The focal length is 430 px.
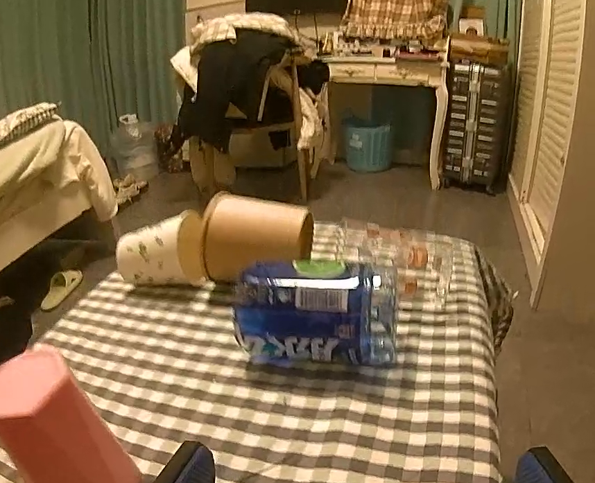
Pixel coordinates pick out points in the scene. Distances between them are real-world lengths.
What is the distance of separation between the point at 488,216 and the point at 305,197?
0.894 metres

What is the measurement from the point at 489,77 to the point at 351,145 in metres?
0.915

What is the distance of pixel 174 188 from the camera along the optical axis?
253.2 centimetres

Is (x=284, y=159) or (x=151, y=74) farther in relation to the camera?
(x=151, y=74)

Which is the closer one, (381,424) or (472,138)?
(381,424)

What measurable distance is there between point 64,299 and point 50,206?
0.350m

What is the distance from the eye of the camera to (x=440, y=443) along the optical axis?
22.3cm

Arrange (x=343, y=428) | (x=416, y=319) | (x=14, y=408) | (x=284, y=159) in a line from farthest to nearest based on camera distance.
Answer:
(x=284, y=159)
(x=416, y=319)
(x=343, y=428)
(x=14, y=408)

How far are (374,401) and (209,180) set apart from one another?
197.1cm

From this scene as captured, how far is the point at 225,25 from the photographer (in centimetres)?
156.1

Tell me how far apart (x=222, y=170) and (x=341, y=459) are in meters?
1.992

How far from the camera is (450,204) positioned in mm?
2038

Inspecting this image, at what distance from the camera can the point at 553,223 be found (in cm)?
106.2

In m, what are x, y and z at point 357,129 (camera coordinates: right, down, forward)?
(0.333, -0.670, 2.474)

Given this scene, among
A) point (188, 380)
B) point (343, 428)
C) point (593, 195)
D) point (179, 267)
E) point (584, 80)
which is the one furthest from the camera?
point (593, 195)

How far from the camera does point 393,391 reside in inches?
10.64

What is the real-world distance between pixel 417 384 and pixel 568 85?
135.2 centimetres

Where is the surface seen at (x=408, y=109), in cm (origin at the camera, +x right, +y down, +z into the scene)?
(63.4, -82.0, 244.9)

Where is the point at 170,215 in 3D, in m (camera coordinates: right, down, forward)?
(-0.645, -0.148, 2.116)

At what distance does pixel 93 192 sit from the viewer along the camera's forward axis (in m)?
1.577

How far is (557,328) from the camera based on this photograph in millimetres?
1097

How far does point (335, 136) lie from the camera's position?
8.853 feet

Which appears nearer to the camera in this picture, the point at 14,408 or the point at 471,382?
the point at 14,408
